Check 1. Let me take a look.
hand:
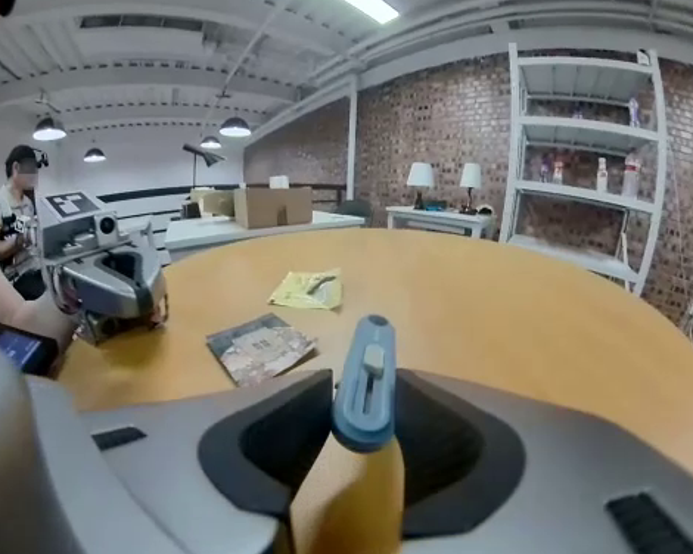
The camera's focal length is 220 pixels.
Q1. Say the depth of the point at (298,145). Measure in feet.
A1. 12.0

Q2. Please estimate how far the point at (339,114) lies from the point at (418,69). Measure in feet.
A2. 4.3

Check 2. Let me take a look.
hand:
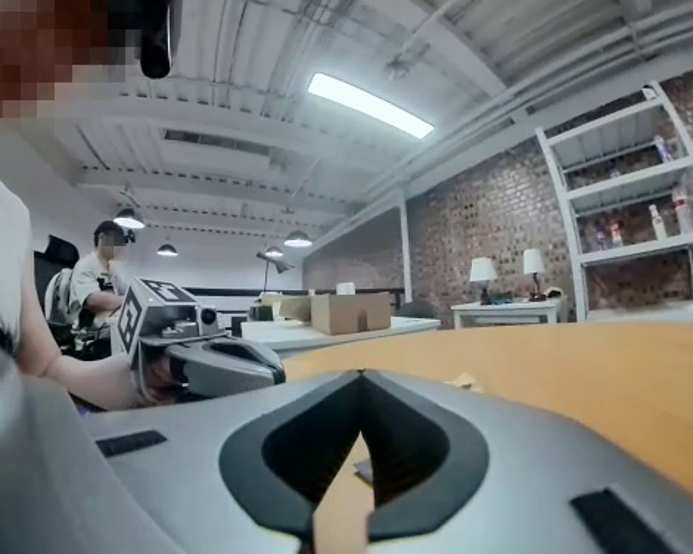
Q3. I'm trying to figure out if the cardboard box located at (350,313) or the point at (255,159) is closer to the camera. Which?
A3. cardboard box located at (350,313)

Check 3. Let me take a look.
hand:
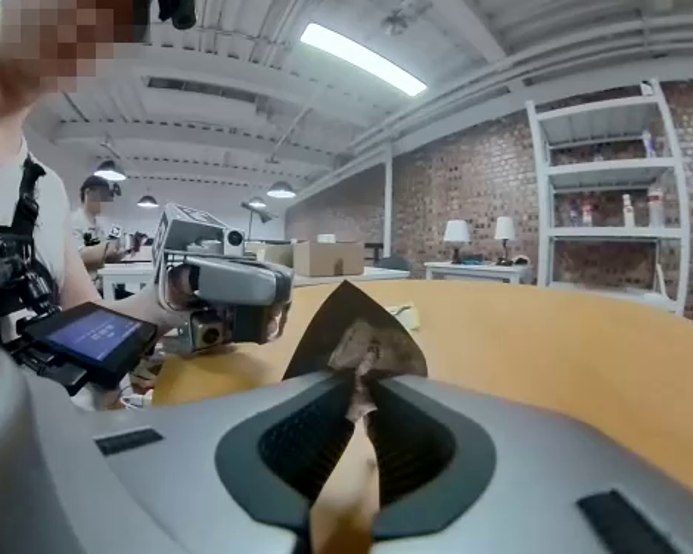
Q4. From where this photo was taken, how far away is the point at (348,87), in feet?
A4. 7.5

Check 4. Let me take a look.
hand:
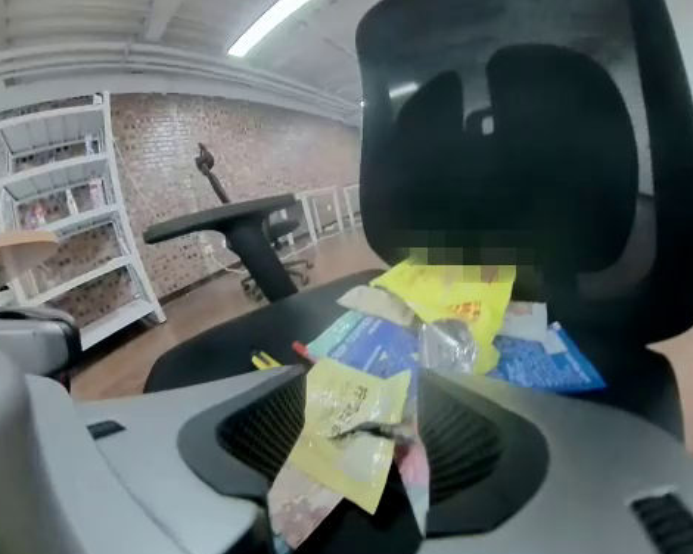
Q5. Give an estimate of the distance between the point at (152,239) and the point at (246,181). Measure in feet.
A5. 10.2

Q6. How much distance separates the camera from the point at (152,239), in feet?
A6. 0.9

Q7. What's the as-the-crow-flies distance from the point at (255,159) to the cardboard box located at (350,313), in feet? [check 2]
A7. 9.3

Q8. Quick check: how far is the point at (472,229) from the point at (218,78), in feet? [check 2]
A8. 10.2

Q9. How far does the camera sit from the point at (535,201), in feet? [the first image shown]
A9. 4.9

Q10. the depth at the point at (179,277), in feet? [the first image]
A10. 1.2

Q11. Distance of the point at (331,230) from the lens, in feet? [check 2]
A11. 16.5

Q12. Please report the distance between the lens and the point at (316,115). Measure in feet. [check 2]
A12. 7.3

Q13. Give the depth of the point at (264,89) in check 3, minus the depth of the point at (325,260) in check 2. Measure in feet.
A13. -11.6

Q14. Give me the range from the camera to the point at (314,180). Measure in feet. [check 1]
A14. 11.5

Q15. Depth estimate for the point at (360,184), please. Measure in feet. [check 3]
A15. 12.3

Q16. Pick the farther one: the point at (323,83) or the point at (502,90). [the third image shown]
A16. point at (323,83)

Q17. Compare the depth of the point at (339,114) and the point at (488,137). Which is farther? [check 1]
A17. point at (339,114)

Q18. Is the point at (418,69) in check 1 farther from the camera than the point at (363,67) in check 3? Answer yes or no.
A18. Yes.

